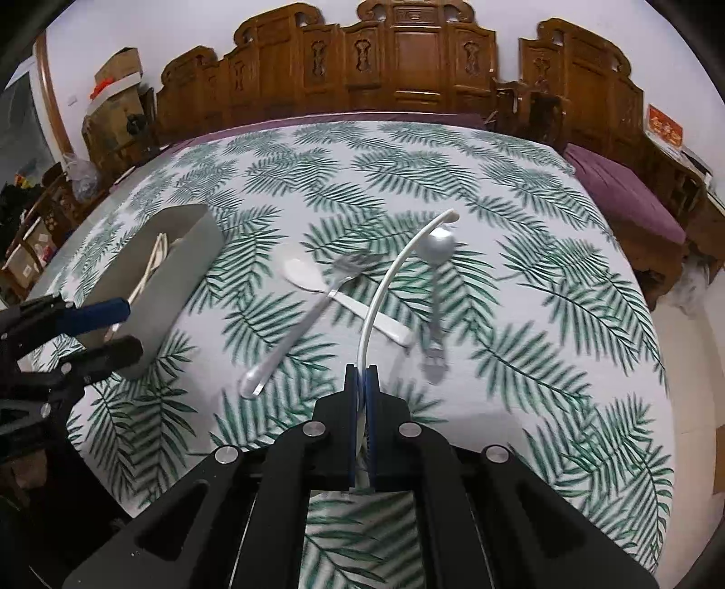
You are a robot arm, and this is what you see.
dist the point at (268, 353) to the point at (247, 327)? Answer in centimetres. Around 3.6 centimetres.
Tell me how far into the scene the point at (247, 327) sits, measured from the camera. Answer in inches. Close to 9.0 inches.
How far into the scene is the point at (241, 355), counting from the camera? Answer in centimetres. The point at (241, 355) sits about 21.2 centimetres away.
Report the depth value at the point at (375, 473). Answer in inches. I'd say 2.7 inches.
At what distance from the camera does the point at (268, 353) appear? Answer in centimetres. About 21.2 centimetres.
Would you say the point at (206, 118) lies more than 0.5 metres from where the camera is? Yes.
